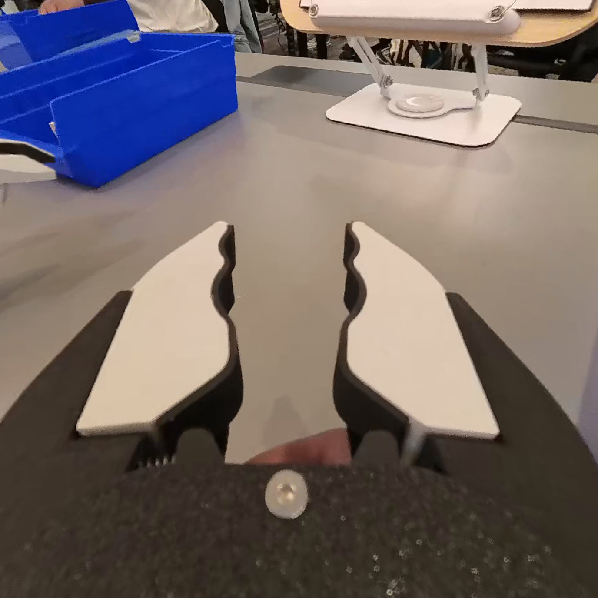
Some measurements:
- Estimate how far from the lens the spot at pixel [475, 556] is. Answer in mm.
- 49 mm
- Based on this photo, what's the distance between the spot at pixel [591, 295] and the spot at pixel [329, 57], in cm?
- 376.3 cm
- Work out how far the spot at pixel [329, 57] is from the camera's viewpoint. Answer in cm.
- 314.3 cm
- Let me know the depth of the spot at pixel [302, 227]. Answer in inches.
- 12.2 in
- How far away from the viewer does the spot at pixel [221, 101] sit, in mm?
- 482 mm
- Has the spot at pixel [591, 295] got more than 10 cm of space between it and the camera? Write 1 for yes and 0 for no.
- 1
